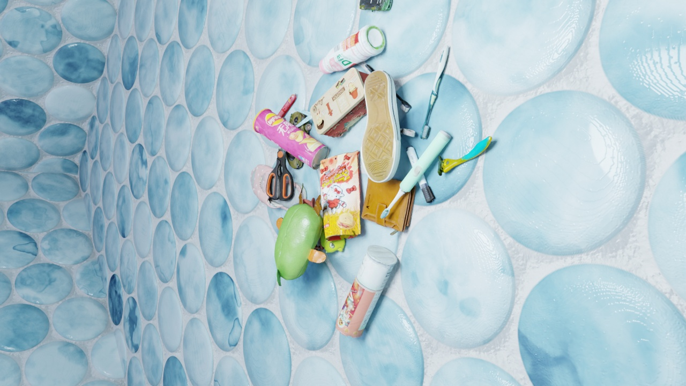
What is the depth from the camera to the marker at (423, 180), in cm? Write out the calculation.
Edges: (408, 146), (431, 202)
Physical size parallel to the image plane: about 12.6 cm
Size in pixels = sqrt((431 - 408)^2 + (202 - 146)^2) = 61 px
Focal length: about 490 px
Depth = focal length * physical size / size in pixels = 490 * 12.6 / 61 = 101.2 cm
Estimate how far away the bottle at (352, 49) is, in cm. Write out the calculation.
Edges: (319, 66), (384, 34)
Physical size parallel to the image plane: about 17.3 cm
Size in pixels = sqrt((384 - 319)^2 + (66 - 34)^2) = 72 px
Depth = focal length * physical size / size in pixels = 490 * 17.3 / 72 = 117.7 cm
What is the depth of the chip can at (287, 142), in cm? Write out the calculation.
Edges: (256, 115), (323, 159)
Physical size parallel to the image plane: about 20.9 cm
Size in pixels = sqrt((323 - 256)^2 + (159 - 115)^2) = 80 px
Depth = focal length * physical size / size in pixels = 490 * 20.9 / 80 = 128.0 cm
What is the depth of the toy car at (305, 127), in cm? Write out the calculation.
Edges: (301, 112), (297, 169)
Physical size parallel to the image plane: about 15.6 cm
Size in pixels = sqrt((301 - 297)^2 + (169 - 112)^2) = 57 px
Depth = focal length * physical size / size in pixels = 490 * 15.6 / 57 = 134.1 cm
